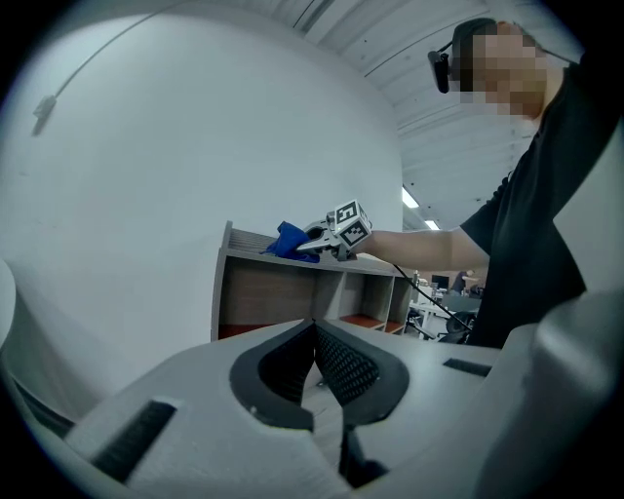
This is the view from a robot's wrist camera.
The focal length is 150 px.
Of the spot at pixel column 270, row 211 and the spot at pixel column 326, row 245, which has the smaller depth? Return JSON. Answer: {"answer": "spot at pixel column 326, row 245"}
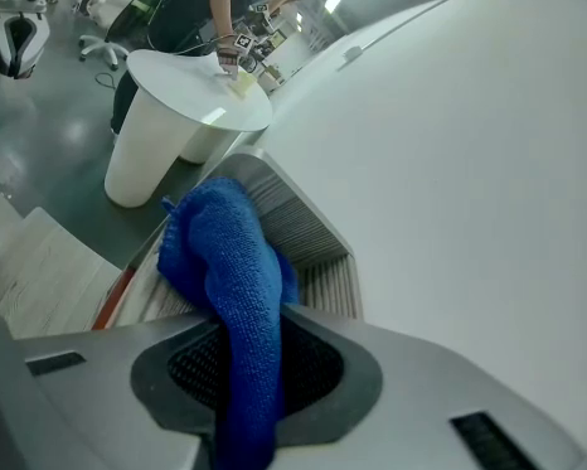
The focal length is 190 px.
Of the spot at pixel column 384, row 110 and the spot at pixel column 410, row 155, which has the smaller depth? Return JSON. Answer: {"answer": "spot at pixel column 410, row 155"}
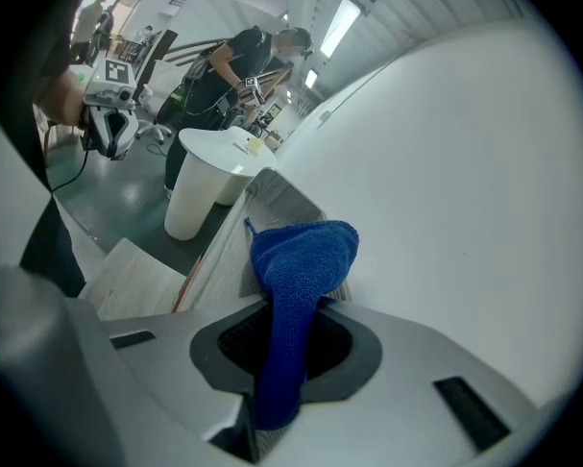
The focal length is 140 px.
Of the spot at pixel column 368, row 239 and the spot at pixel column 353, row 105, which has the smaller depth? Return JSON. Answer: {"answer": "spot at pixel column 368, row 239"}
